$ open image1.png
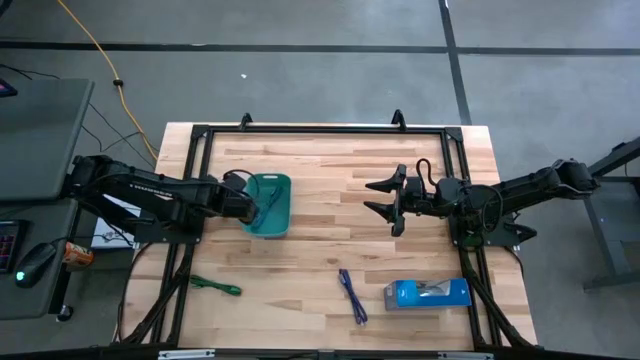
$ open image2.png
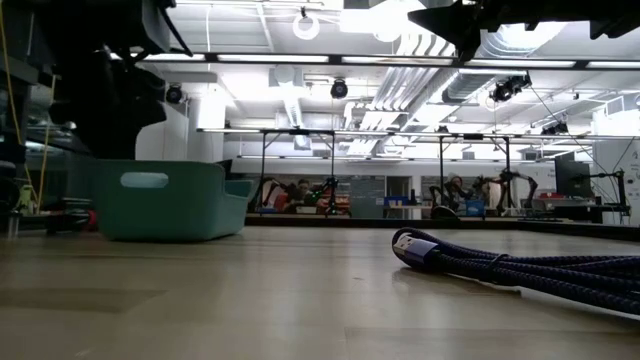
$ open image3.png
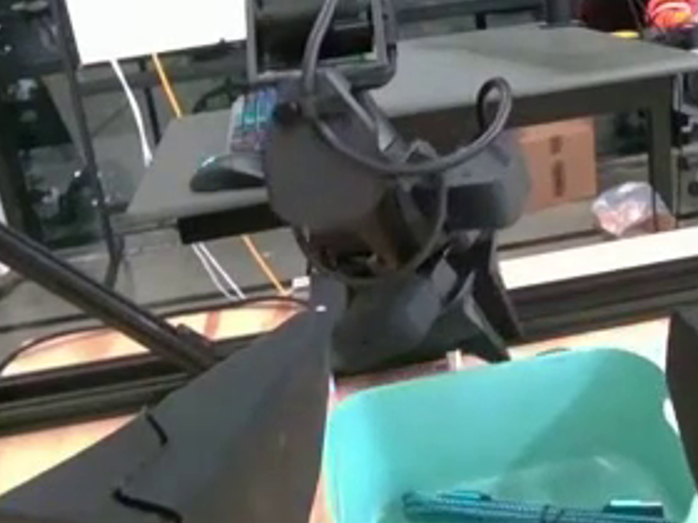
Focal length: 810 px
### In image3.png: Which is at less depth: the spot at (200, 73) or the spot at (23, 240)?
the spot at (23, 240)

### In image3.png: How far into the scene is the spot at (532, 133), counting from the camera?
324 centimeters

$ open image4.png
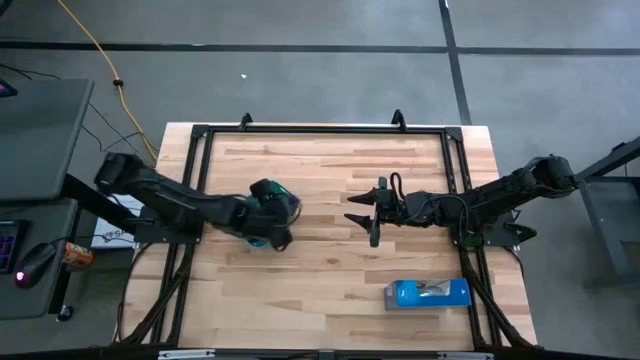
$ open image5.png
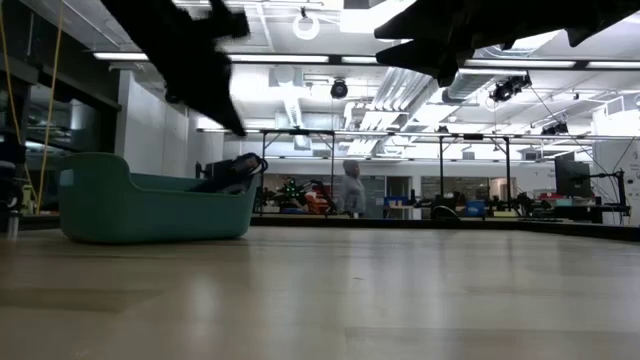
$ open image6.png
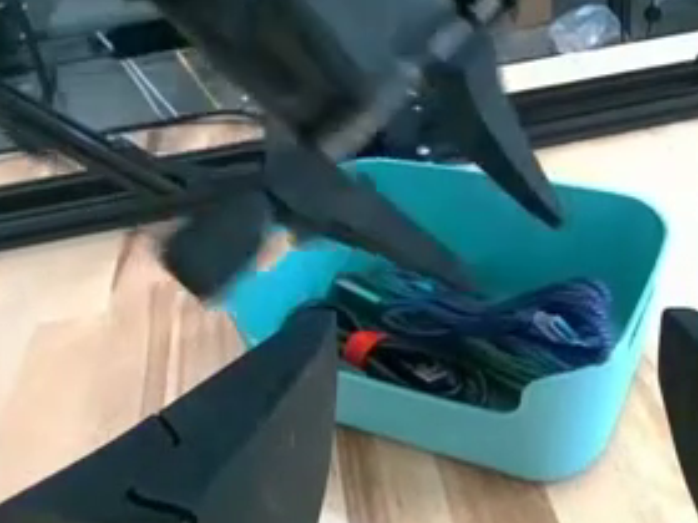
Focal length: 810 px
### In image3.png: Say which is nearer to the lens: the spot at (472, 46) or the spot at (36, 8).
the spot at (472, 46)

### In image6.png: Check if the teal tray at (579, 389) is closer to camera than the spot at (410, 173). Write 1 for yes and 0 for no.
1

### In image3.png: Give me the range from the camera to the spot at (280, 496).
9 centimeters

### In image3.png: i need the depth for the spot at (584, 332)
69 centimeters

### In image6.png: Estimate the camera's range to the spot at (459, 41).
27 centimeters

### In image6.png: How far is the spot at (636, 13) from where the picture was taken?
303 centimeters

